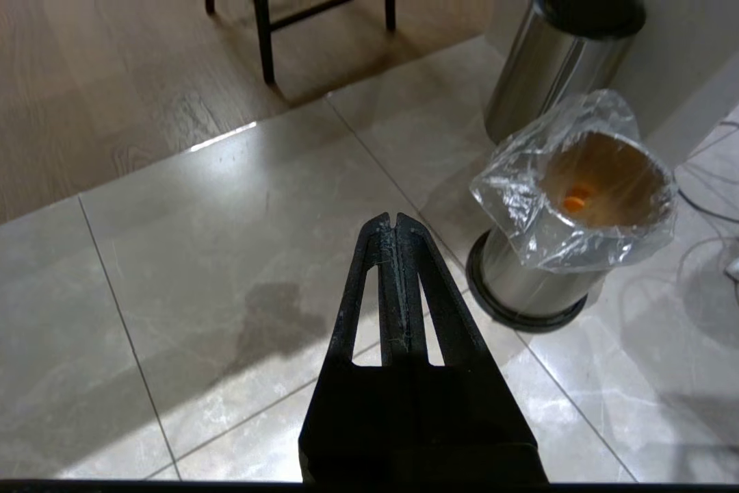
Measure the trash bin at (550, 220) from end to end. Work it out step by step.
Actual span ~ 36.0 cm
Opposite edges: (471, 284), (643, 146)
Span in the image = sqrt((643 - 471)**2 + (284 - 146)**2) = 221 px
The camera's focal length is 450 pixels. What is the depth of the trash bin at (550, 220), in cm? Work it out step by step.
Depth = focal length * actual span / span in the image = 450 * 36.0 / 221 = 73.3 cm
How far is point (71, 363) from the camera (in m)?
0.772
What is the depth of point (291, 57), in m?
1.218
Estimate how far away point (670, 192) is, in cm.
58.2
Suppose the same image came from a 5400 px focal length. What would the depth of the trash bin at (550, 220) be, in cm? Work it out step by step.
Depth = focal length * actual span / span in the image = 5400 * 36.0 / 221 = 879.6 cm
